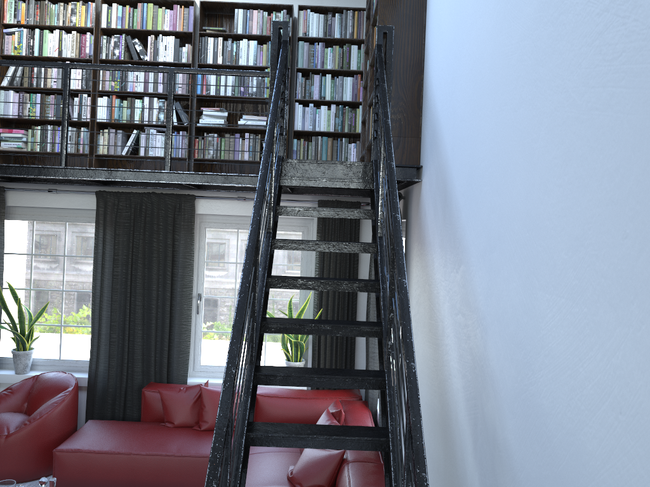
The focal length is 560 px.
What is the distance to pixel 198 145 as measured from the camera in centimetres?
514

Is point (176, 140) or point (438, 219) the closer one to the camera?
point (438, 219)

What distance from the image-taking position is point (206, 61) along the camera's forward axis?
16.9 feet

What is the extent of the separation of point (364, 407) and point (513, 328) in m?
3.39

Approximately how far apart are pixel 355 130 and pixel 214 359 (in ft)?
8.56

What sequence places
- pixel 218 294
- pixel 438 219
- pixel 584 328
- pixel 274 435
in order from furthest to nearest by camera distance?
pixel 218 294 > pixel 438 219 > pixel 274 435 > pixel 584 328

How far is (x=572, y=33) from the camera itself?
135 cm

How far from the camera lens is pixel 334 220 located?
17.4 feet

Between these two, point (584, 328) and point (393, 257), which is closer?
point (584, 328)

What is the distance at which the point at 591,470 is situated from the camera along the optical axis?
3.84 ft

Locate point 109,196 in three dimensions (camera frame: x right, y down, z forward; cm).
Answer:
(-203, -23, 530)

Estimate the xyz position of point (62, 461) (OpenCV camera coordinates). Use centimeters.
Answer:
(-200, 184, 429)

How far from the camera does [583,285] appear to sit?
1.24m

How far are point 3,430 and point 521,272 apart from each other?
4482mm

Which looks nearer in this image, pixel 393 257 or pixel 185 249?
pixel 393 257

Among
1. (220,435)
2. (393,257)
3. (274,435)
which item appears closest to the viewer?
(220,435)

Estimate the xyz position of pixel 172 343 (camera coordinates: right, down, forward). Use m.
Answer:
(-1.44, 1.16, 5.32)

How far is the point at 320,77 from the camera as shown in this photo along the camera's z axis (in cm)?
515

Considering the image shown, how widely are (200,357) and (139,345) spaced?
0.60m

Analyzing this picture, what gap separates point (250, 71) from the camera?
4482mm

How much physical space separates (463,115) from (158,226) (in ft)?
12.0

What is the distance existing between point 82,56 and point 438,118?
3.70 metres

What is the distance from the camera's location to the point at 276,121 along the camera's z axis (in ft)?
9.20
